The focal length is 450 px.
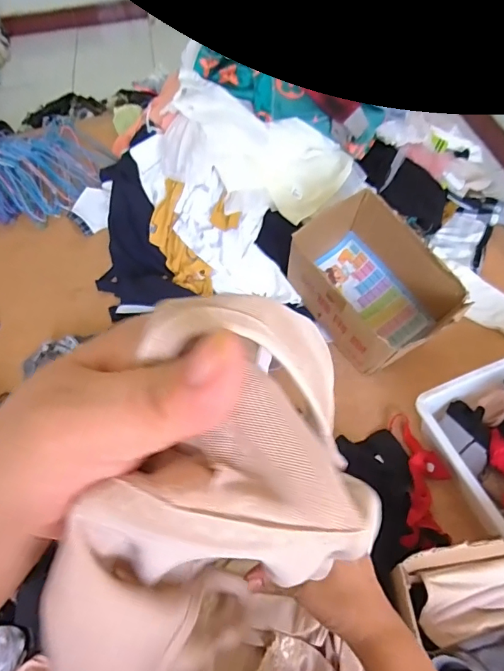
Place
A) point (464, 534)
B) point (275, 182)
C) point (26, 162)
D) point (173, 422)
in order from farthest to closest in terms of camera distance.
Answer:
point (26, 162)
point (275, 182)
point (464, 534)
point (173, 422)

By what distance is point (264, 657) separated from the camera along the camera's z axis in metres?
0.617

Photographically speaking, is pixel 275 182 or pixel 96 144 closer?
pixel 275 182

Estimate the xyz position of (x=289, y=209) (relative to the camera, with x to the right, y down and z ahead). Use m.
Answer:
(0.090, -0.305, 1.082)

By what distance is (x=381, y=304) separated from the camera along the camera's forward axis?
1.019 metres

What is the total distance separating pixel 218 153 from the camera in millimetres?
1037

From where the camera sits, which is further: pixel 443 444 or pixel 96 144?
pixel 96 144

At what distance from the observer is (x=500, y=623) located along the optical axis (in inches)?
25.46

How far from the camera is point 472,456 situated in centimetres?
78.7

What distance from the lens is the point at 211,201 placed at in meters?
1.080

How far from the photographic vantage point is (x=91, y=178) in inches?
55.33

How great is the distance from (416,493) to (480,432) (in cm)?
16.1

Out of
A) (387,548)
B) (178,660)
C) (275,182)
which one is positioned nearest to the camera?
(178,660)

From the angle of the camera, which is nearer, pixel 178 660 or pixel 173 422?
pixel 173 422

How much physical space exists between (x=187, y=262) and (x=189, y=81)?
1.412 ft

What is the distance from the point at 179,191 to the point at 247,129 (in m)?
0.215

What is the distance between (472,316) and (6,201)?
4.276 ft

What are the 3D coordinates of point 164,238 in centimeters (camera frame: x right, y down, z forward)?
(-21.7, -24.3, 111.7)

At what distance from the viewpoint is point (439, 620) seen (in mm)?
648

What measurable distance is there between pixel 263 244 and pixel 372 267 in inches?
10.28

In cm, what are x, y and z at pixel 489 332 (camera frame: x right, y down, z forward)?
(53.6, -0.8, 101.0)

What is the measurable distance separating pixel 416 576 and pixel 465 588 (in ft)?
0.223

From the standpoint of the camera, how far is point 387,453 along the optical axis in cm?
86.2
